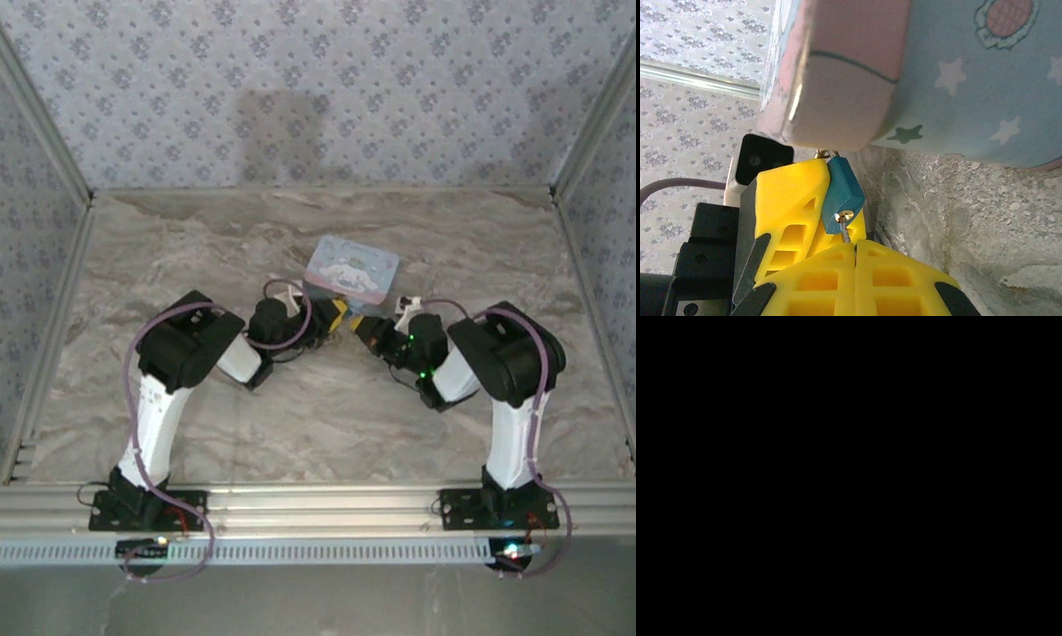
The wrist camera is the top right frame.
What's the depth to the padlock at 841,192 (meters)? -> 0.101
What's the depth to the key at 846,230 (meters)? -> 0.103
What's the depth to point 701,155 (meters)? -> 0.683
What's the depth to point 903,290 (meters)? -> 0.060
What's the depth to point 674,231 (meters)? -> 0.617
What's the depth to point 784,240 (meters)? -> 0.108
